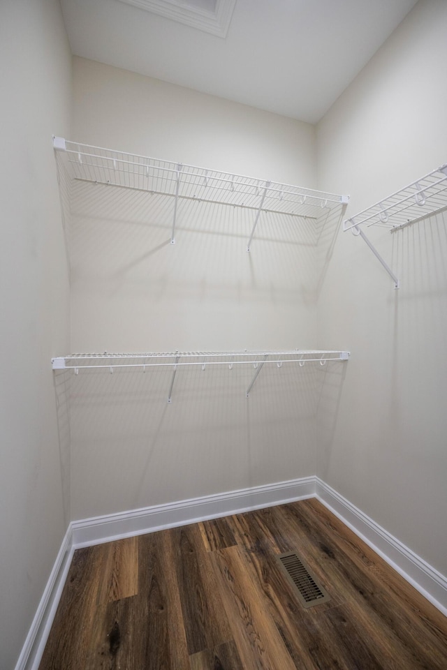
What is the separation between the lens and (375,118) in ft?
5.00

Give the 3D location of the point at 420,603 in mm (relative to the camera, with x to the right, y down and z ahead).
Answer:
(890, 1215, 1209)

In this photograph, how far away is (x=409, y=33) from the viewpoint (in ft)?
4.34

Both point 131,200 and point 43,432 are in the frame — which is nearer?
point 43,432

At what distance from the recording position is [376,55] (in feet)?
4.94

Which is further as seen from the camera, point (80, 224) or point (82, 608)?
point (80, 224)

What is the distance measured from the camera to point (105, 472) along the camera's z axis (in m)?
1.57

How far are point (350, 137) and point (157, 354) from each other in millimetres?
1830

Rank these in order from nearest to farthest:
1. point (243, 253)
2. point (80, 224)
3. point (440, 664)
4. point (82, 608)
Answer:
point (440, 664), point (82, 608), point (80, 224), point (243, 253)

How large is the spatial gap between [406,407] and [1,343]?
1.73m

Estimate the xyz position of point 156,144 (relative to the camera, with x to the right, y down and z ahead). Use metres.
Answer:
(-0.41, -1.16, 1.63)

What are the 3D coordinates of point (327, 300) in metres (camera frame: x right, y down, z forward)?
(0.75, -0.25, 1.93)

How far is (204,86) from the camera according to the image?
170cm

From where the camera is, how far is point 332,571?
1376mm

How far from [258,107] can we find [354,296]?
1476 millimetres

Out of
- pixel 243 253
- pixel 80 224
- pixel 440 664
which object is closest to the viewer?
pixel 440 664

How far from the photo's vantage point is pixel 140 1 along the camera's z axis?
4.13 ft

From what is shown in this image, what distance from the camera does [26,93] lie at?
0.93 m

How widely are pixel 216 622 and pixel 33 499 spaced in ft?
3.04

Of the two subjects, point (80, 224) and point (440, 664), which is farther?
point (80, 224)

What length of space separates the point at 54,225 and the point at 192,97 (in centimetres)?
127

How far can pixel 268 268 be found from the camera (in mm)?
1889

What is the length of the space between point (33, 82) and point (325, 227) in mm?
1746
